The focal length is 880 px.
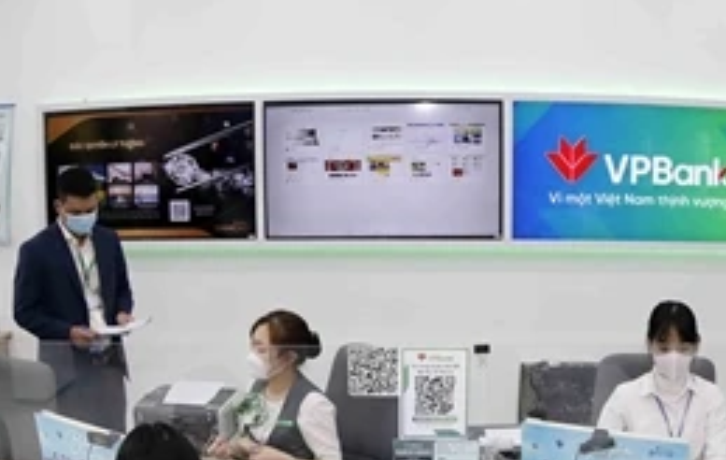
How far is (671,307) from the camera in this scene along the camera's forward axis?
9.08 ft

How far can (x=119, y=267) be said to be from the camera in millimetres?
4079

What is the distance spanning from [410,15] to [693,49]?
5.14 ft

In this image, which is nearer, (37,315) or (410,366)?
(410,366)

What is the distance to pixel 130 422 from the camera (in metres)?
2.57

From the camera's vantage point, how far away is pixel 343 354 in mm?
2787

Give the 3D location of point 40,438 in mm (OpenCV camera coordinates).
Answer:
(-920, 607, 2561)

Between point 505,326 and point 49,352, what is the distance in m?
2.68

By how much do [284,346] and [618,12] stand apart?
3020 millimetres

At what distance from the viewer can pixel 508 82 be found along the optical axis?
4.80m

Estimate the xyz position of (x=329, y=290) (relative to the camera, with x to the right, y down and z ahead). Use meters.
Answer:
(-0.18, 0.35, 4.89)

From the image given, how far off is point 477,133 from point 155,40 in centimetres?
182

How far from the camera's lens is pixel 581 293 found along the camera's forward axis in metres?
4.83

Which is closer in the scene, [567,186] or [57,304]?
[57,304]

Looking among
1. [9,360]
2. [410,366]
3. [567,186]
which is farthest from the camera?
[567,186]

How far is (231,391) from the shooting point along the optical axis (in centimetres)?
282

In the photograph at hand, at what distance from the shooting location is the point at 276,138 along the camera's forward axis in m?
4.83

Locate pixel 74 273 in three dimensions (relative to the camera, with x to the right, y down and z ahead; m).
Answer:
(-1.25, 0.20, 3.96)

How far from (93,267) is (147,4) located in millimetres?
1703

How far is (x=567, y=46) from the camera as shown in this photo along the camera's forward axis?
4795mm

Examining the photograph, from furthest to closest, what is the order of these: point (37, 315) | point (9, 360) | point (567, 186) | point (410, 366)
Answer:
point (567, 186) > point (37, 315) > point (9, 360) > point (410, 366)

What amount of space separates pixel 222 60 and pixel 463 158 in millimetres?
1401

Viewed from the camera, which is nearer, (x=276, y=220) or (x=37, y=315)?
(x=37, y=315)
